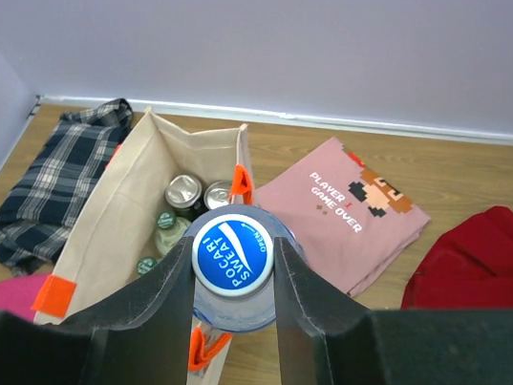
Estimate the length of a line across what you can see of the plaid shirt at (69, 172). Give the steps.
True size ~ 38.7 cm
Edges: (4, 263), (121, 100)
Size in pixels = sqrt((121 - 4)**2 + (263 - 100)**2) = 201 px
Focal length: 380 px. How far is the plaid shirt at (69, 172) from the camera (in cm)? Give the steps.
Depth = focal length * true size / size in pixels = 380 * 38.7 / 201 = 73.2 cm
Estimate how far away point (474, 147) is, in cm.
72.5
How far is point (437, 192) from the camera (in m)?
0.682
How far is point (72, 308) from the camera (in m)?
0.407
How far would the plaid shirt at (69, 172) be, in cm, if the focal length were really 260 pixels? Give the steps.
Depth = focal length * true size / size in pixels = 260 * 38.7 / 201 = 50.1 cm
